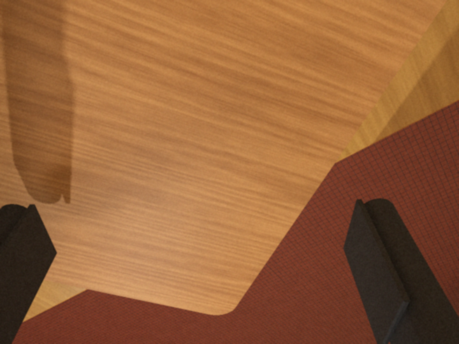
the surface at (26,58) sideways distance from gripper - left 1.6 inches
nearest to tool tip (the surface at (283,230) vs the surface at (108,30)) - the surface at (283,230)
the surface at (26,58) along-axis offset from the gripper tips - 0.4 inches
